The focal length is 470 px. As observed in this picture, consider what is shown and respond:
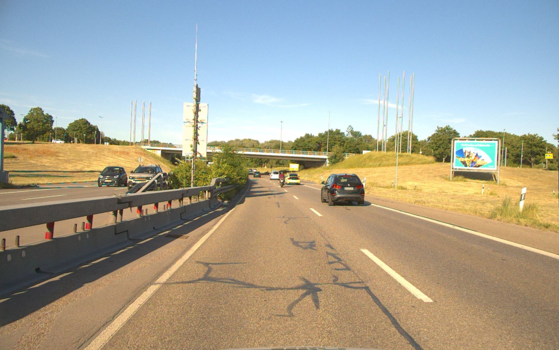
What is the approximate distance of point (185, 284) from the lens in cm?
639

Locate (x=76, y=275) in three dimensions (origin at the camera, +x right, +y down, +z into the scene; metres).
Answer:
(-2.92, 1.38, 6.62)

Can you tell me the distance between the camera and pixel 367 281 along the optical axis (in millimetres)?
6735

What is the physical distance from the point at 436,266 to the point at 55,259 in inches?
237

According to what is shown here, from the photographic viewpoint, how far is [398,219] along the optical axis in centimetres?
1580

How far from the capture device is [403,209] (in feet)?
66.0

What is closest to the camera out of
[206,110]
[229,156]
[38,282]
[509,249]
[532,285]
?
[38,282]

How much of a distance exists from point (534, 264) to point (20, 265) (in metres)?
7.95

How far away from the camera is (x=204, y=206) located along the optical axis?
1834 centimetres

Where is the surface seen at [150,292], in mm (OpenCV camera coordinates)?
(-1685, 1448, 5951)

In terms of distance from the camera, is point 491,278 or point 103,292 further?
point 491,278

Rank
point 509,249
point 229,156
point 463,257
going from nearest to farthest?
point 463,257 → point 509,249 → point 229,156

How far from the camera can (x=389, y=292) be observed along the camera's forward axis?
242 inches

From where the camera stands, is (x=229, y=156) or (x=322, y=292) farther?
(x=229, y=156)

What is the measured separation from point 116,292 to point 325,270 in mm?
3225

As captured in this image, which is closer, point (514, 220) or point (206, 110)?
point (514, 220)

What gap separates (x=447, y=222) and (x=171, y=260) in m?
9.74

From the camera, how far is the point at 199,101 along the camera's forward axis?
25.7 meters

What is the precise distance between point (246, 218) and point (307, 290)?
991 cm

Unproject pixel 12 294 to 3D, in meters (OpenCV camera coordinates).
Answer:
(-3.14, 1.34, 5.42)

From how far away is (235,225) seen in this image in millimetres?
13798

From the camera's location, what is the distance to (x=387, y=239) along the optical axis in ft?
36.1

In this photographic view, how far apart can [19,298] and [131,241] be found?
4.22m
